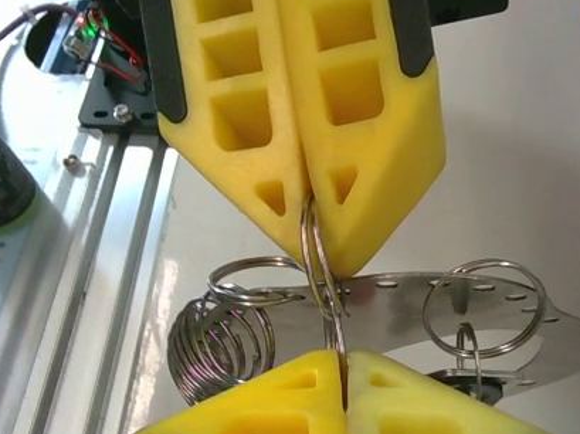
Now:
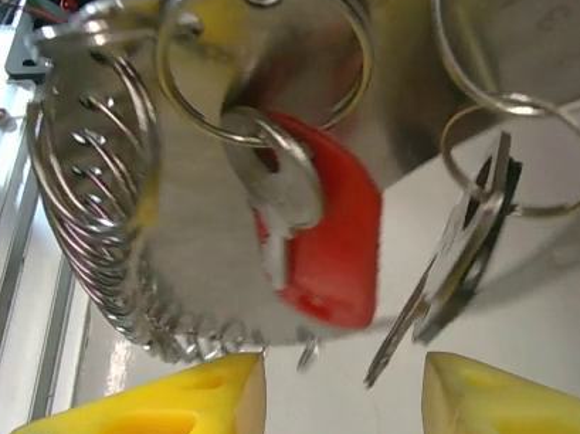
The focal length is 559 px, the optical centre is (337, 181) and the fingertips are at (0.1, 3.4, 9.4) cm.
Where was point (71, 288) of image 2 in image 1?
[123, 326]
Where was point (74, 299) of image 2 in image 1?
[126, 336]
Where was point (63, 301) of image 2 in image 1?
[115, 336]
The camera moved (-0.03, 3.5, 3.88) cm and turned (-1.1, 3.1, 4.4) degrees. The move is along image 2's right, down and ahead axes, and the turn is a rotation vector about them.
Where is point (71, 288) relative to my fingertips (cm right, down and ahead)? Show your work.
Match in image 1: (123, 326)
Lens distortion: small
With the camera's turn undone = (123, 326) rotated by (1.1, -3.1, -4.4) degrees = (100, 335)
Shift in y = 335 - 288 = 47 px
Pixels from centre = 335 - 181 = 154 px
Depth = (focal length × move down - pixels from centre × move ahead) / shift = (559 × 3.5 - 154 × 3.88) / 47 = (1956.5 - 597.52) / 47 = 1358.98 / 47 = 28.9 cm
Right of the camera ≈ -13.9 cm
Down from the camera ≈ 5.6 cm
From the fingertips = (right, down, depth) - fingertips = (-13.9, 5.6, 28.9) - (0.1, 3.4, 9.4) = (-14.0, 2.2, 19.5) cm
Would the fingertips close on that exact spot? no
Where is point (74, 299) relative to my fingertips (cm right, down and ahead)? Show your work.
Match in image 1: (126, 336)
Lens distortion: small
With the camera's turn undone = (126, 336) rotated by (1.1, -3.1, -4.4) degrees = (104, 345)
Shift in y = 345 - 299 = 46 px
Pixels from centre = 345 - 181 = 164 px
Depth = (focal length × move down - pixels from centre × move ahead) / shift = (559 × 3.5 - 164 × 3.88) / 46 = (1956.5 - 636.32) / 46 = 1320.18 / 46 = 28.7 cm
Right of the camera = (x - centre x) × depth / focal length = (74 - 337) × 28.7 / 559 = -13.5 cm
Down from the camera = (y - centre y) × depth / focal length = (299 - 181) × 28.7 / 559 = 6.1 cm
From the fingertips = (right, down, depth) - fingertips = (-13.5, 6.1, 28.7) - (0.1, 3.4, 9.4) = (-13.6, 2.7, 19.3) cm
Would the fingertips close on that exact spot? no
